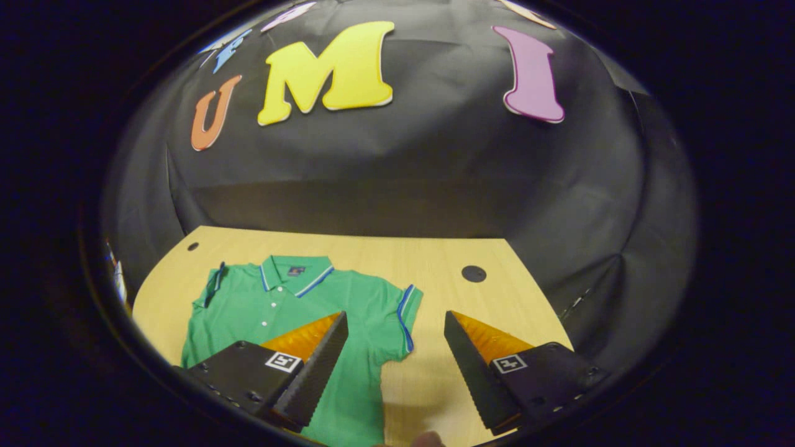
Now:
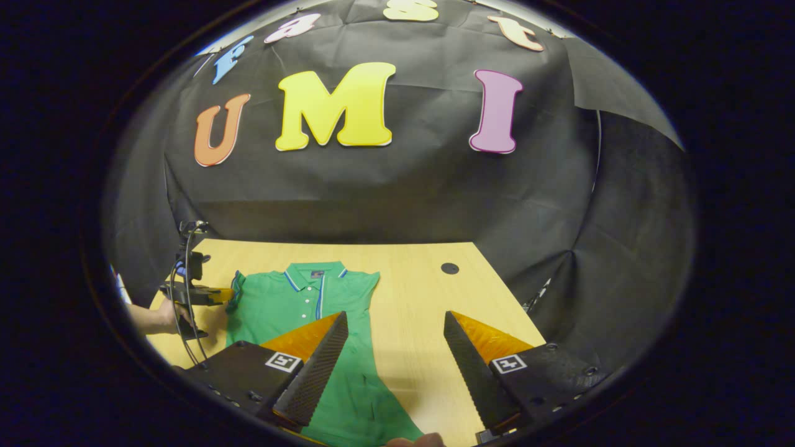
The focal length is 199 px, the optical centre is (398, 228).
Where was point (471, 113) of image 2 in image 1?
[499, 67]
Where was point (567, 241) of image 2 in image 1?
[617, 242]
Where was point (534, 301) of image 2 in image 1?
[567, 312]
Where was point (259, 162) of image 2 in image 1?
[242, 140]
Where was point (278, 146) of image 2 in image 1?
[260, 120]
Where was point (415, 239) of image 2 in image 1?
[431, 233]
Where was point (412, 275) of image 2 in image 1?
[419, 283]
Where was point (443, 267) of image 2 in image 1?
[465, 271]
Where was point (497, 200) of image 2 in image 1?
[540, 184]
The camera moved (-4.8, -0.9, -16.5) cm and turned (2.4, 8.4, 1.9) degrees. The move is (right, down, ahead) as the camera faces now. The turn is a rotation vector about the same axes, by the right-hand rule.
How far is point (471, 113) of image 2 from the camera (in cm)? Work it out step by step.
Same point in image 1: (499, 67)
Lens distortion: too large to triangulate
Depth ≈ 44.5 cm
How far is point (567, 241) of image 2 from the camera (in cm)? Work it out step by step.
Same point in image 1: (617, 242)
Lens distortion: too large to triangulate
Depth ≈ 56.3 cm
